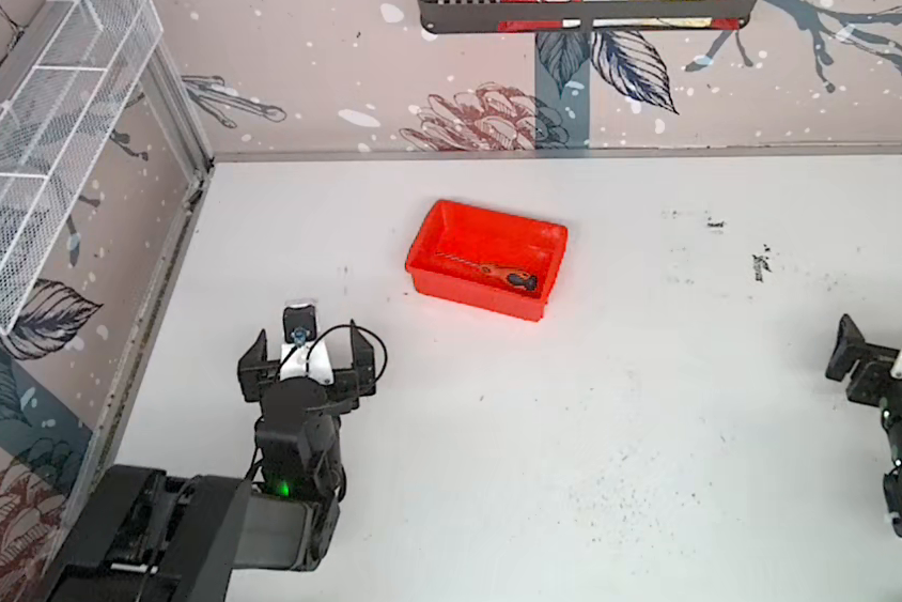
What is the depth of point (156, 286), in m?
1.143
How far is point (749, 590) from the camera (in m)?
0.892
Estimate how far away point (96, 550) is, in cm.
46.9
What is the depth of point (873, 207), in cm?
116.5
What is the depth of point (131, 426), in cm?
95.6
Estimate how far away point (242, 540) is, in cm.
50.4
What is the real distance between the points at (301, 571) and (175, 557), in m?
0.217
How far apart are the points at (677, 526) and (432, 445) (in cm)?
29.3
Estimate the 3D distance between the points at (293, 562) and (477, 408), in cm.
34.1
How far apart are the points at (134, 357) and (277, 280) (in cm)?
22.0
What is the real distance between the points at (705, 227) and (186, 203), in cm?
81.3
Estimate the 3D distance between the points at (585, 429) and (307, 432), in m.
0.382
